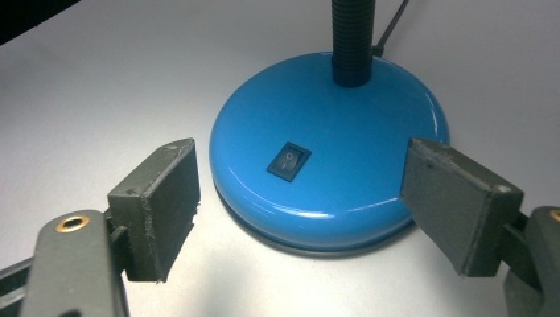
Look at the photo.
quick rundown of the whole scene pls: A round blue base with a black rocker switch and a black ribbed neck sits on a pale surface, with a dark cord behind it. Two dark gripper fingers reach in from the left and right sides of the frame.
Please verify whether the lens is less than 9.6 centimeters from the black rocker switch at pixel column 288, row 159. no
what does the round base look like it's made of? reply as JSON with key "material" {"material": "glossy plastic or painted metal"}
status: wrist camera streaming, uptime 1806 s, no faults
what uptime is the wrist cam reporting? 1806 s
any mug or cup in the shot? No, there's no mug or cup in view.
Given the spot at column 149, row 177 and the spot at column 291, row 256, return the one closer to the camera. the spot at column 149, row 177
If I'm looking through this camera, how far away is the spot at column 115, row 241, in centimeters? 6.5 centimeters
